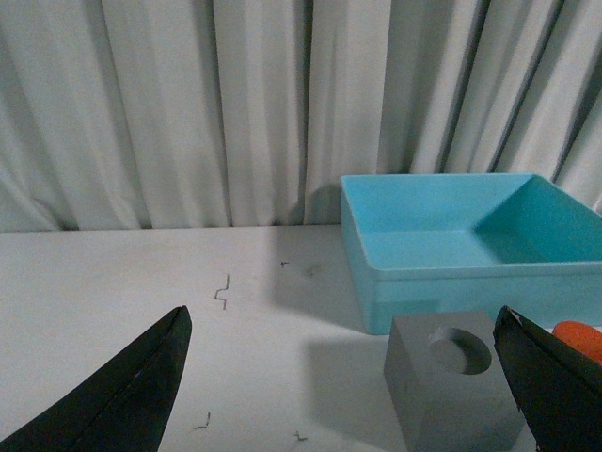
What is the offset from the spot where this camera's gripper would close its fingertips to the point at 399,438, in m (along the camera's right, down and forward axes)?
(0.078, 0.161, 0.227)

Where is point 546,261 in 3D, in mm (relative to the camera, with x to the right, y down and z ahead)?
(361, 44, 547)

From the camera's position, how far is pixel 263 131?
1.755 feet

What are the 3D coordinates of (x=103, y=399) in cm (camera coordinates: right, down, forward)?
(-3.5, 3.0, 6.6)

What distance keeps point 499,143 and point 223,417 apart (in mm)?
550

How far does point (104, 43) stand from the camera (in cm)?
46.1

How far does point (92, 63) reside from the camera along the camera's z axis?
468 millimetres

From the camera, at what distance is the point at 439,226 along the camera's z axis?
62.0cm

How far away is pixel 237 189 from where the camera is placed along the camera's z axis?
0.591 m

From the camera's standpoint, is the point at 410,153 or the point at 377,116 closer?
the point at 377,116

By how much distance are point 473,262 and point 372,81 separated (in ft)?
0.974

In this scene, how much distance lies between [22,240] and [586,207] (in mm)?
832

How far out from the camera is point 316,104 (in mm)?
509

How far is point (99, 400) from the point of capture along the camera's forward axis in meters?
0.066

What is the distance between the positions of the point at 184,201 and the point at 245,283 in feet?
0.595

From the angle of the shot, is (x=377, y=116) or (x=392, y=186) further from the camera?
(x=392, y=186)

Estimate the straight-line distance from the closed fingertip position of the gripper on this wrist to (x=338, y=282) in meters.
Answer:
0.416

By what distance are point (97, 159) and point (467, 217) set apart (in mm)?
577

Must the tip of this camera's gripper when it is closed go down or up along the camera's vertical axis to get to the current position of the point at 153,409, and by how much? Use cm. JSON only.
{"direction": "down", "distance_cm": 1.7}

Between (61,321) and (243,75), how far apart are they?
0.378 metres

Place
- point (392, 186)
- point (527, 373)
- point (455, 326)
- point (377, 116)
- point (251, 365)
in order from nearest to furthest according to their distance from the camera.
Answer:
1. point (527, 373)
2. point (455, 326)
3. point (251, 365)
4. point (377, 116)
5. point (392, 186)

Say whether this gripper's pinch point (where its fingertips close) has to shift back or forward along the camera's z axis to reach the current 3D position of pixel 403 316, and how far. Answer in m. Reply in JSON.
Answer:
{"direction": "forward", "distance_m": 0.240}

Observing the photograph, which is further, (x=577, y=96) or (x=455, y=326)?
(x=577, y=96)

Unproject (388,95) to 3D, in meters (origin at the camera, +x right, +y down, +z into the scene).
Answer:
(0.124, -0.194, 0.534)

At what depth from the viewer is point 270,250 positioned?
1.891ft

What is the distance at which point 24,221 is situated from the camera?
60.6cm

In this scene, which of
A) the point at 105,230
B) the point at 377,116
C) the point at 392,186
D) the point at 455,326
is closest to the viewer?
the point at 455,326
